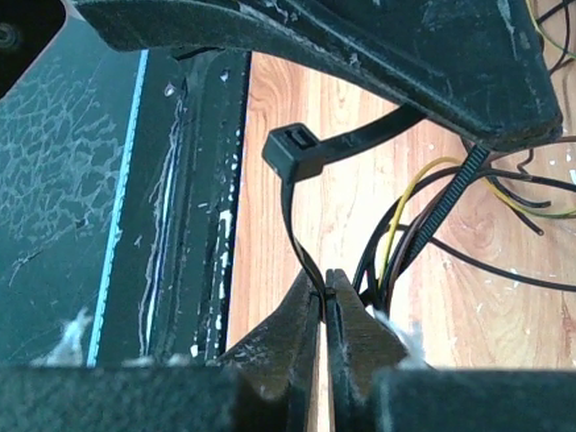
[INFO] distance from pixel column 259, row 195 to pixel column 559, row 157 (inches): 7
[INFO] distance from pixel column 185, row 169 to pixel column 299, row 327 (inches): 13
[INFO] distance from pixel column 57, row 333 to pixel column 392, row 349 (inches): 16
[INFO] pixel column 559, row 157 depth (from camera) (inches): 10
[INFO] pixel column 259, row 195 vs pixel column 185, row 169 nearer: pixel column 259, row 195
